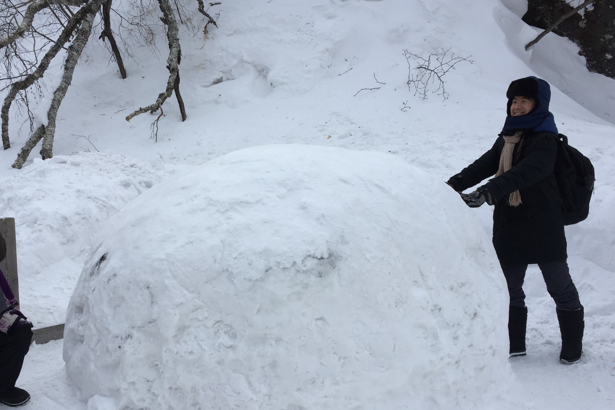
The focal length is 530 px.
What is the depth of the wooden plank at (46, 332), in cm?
369.7
